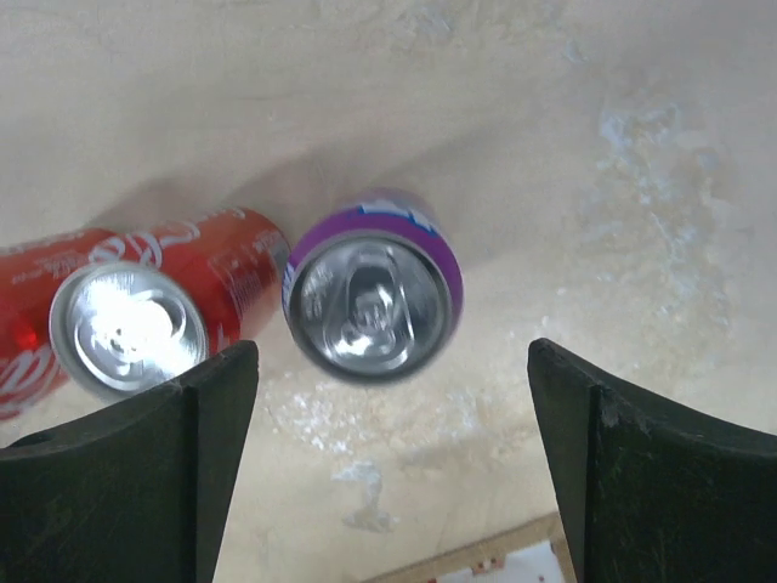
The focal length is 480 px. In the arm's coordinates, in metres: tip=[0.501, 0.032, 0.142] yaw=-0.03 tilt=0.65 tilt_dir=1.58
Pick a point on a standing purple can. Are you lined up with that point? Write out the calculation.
Standing purple can: at (370, 305)
Where the gripper would land if lowered straight down: (394, 338)
Error right in the image ≈ -0.007 m
Error up in the image ≈ 0.011 m
Image right, in the arm's axes = (cos(yaw), sin(yaw)) = (cos(-0.03), sin(-0.03)) = (1.000, -0.030)
Image up, in the arm's axes = (-sin(yaw), cos(yaw)) = (0.030, 1.000)
Move = error right · image right + error up · image up = -0.007 · (1.000, -0.030) + 0.011 · (0.030, 1.000) = (-0.007, 0.011) m
Target = tip + move = (0.501, 0.032) + (-0.007, 0.011) = (0.494, 0.043) m
Length of the move = √((-0.007)² + 0.011²) = 0.013 m
Lined up (within 0.02 m)? 0.013 < 0.02, so yes
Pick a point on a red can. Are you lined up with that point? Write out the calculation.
Red can: at (122, 324)
Where the gripper would land if lowered straight down: (394, 338)
Error right in the image ≈ -0.090 m
Error up in the image ≈ 0.005 m
Image right, in the arm's axes = (cos(yaw), sin(yaw)) = (cos(-0.03), sin(-0.03)) = (1.000, -0.030)
Image up, in the arm's axes = (-sin(yaw), cos(yaw)) = (0.030, 1.000)
Move = error right · image right + error up · image up = -0.090 · (1.000, -0.030) + 0.005 · (0.030, 1.000) = (-0.090, 0.008) m
Target = tip + move = (0.501, 0.032) + (-0.090, 0.008) = (0.411, 0.040) m
Length of the move = √((-0.090)² + 0.008²) = 0.090 m
Lined up (within 0.02 m)? 0.090 ≥ 0.02, so no
